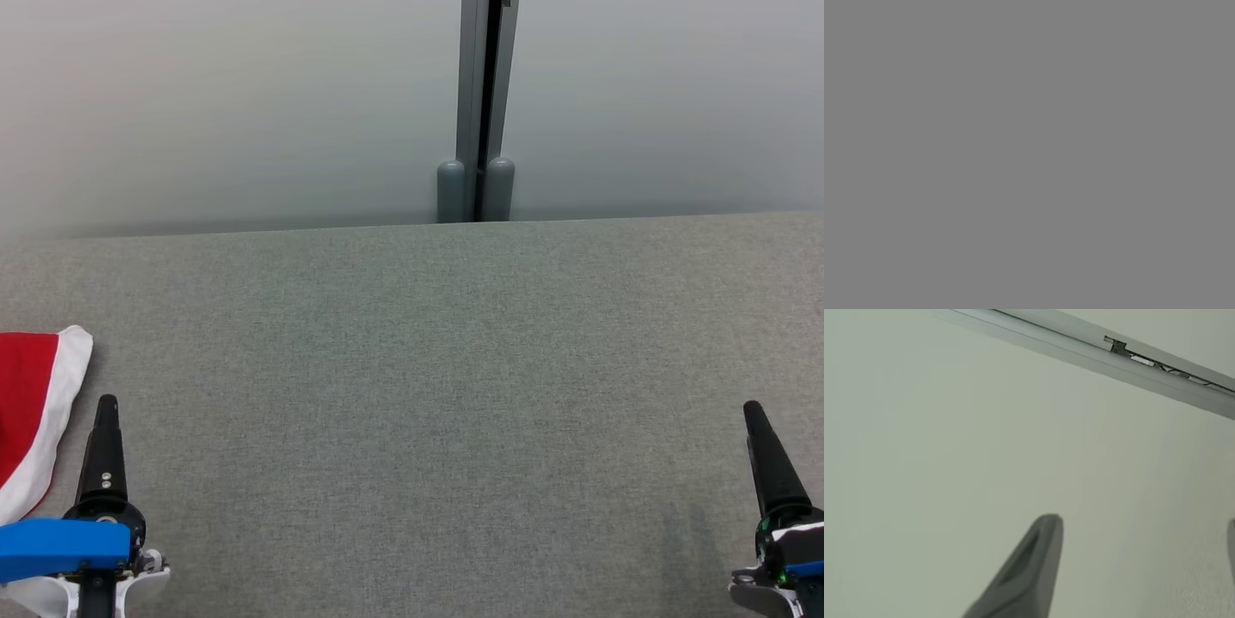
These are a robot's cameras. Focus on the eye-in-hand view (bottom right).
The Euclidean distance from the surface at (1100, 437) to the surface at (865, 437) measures 16 inches.
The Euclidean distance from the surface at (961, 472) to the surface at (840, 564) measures 15 inches.
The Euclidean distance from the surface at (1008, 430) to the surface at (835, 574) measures 22 inches.
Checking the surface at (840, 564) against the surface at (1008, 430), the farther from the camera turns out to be the surface at (840, 564).
